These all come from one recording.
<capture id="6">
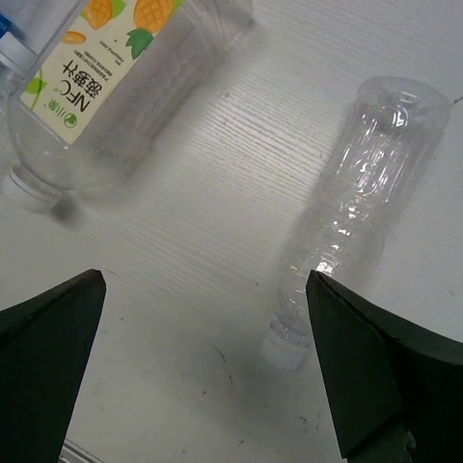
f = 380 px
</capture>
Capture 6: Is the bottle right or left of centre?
Right
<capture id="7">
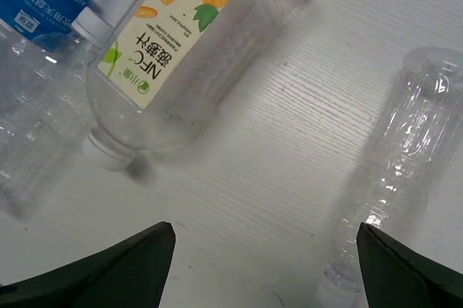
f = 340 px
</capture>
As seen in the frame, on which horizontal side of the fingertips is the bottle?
Right
